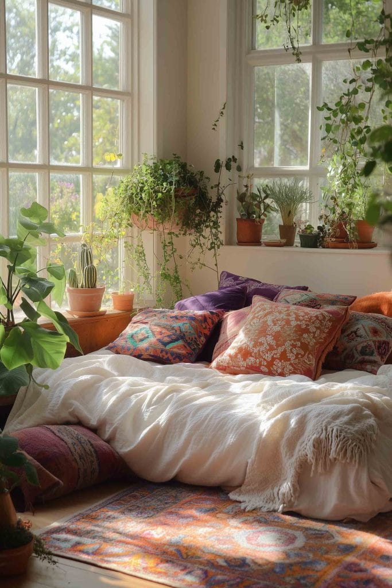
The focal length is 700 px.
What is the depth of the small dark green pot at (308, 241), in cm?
473.0
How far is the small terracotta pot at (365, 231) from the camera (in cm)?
460.2
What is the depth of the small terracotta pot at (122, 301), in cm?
468.8
